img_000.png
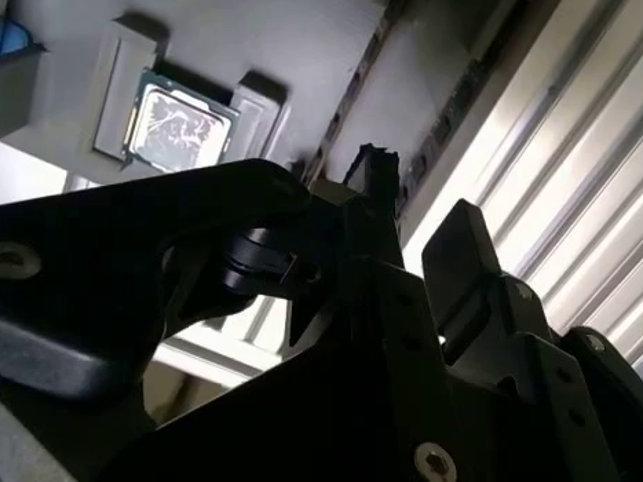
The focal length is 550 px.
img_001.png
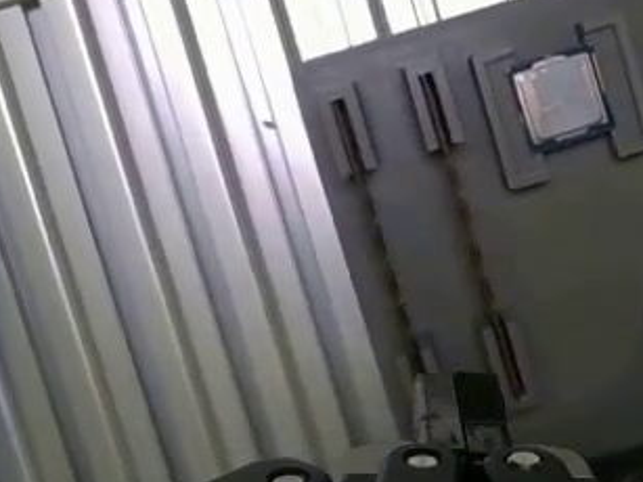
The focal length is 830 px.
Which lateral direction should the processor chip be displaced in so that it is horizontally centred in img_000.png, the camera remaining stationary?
right
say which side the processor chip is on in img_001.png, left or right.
right
